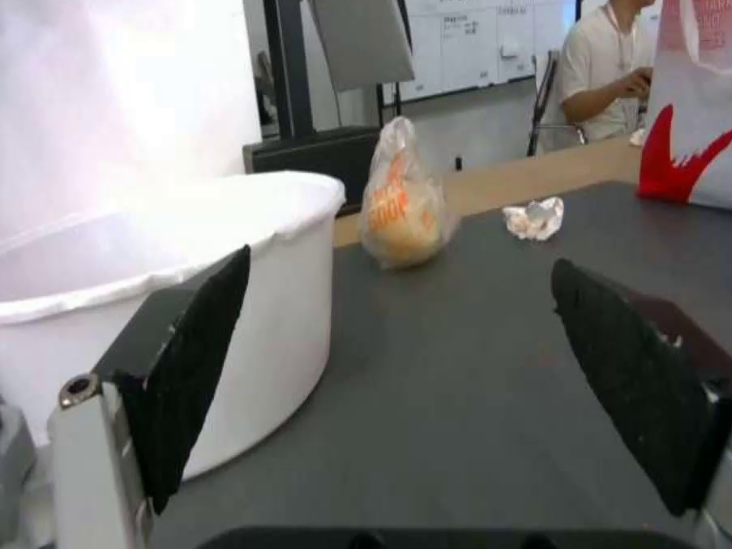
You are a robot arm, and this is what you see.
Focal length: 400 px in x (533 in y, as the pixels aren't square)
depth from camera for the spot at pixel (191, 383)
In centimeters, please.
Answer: 9.4 centimeters.
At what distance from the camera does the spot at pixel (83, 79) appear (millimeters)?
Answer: 608 millimeters.
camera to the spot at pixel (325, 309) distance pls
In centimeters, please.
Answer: 24.9 centimeters.
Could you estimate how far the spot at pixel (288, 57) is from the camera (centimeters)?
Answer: 78.1 centimeters.
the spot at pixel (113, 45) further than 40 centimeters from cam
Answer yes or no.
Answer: Yes.
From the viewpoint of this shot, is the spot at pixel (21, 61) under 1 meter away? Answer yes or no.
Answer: Yes.
